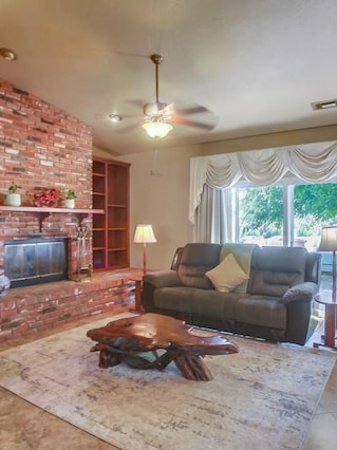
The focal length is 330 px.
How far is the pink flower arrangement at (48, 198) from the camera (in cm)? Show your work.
Endpoints: (32, 197), (61, 197)
True size: about 38.5 cm
Apparent size = 61 - 32 = 29 px
Distance from the camera = focal length * true size / apparent size = 330 * 38.5 / 29 = 438.1 cm
